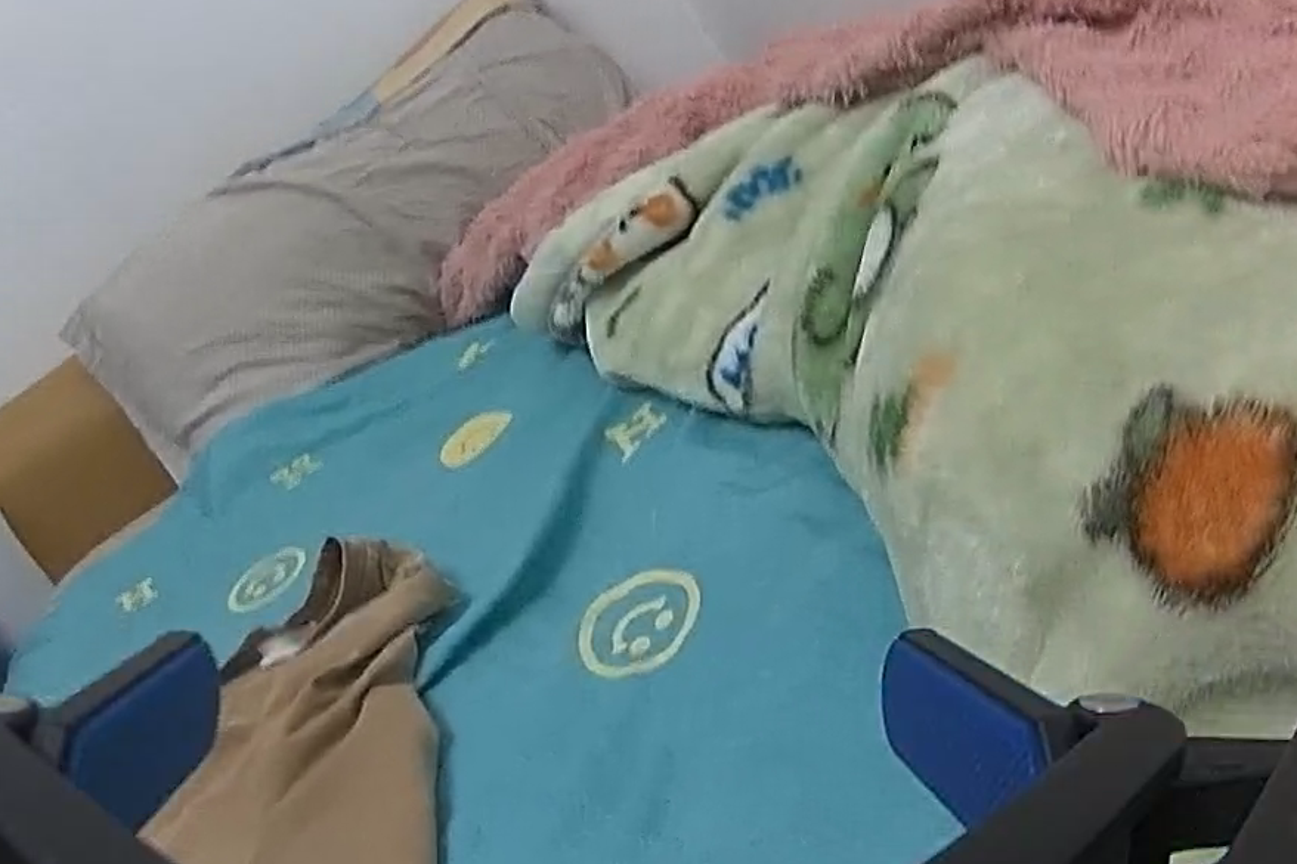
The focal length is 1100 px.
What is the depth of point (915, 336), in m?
0.37
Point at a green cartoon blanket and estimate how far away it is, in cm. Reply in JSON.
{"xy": [1089, 390], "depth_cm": 26.7}
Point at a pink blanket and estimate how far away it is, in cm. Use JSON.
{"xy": [1203, 62], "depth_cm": 34.0}
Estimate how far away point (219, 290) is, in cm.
114.4
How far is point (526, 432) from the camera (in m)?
0.82
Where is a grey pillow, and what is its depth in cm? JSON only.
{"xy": [300, 269], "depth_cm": 114.0}
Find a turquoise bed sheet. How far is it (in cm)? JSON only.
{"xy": [653, 669], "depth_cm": 52.6}
